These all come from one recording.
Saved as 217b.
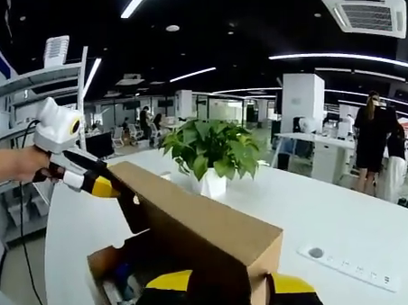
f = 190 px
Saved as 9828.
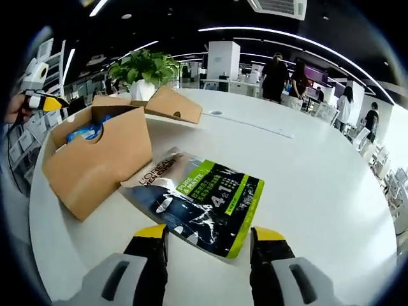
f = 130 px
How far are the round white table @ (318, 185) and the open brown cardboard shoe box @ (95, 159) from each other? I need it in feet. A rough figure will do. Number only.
1

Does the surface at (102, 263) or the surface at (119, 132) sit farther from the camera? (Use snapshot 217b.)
surface at (119, 132)

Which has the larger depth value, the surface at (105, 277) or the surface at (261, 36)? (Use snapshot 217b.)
surface at (261, 36)

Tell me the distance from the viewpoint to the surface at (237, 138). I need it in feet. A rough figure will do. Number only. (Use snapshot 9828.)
1

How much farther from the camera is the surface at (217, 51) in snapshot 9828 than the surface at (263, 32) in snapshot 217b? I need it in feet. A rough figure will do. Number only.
3

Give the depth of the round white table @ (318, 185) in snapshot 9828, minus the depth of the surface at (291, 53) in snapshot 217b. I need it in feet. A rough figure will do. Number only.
-11

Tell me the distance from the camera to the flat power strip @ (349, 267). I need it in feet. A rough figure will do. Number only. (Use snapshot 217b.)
1

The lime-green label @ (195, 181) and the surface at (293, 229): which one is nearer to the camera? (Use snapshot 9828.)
surface at (293, 229)

